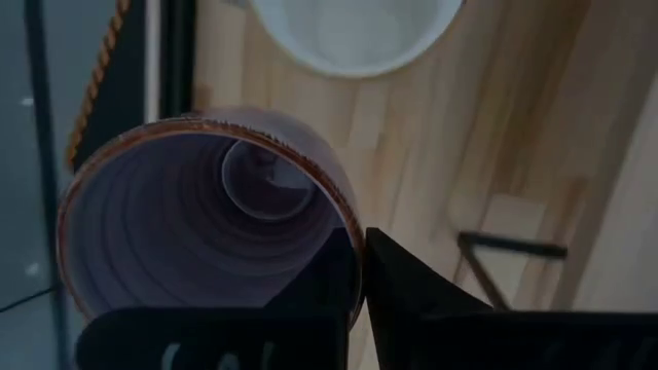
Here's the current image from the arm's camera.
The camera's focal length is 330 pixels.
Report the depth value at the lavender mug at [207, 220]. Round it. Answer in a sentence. From the look of it, the lavender mug at [207, 220] is 14 cm from the camera.
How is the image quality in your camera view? The picture is dim and rather blurry, especially in the background.
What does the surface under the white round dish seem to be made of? It seems to be made of wood, with strips in lighter and darker tones.
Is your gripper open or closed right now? It looks closed, or nearly so, with its dark fingers together at the rim of the cup.
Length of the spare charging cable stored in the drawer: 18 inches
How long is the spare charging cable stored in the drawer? 18 inches
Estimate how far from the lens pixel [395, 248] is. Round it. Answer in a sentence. The distance between the lens and pixel [395, 248] is 9 cm.
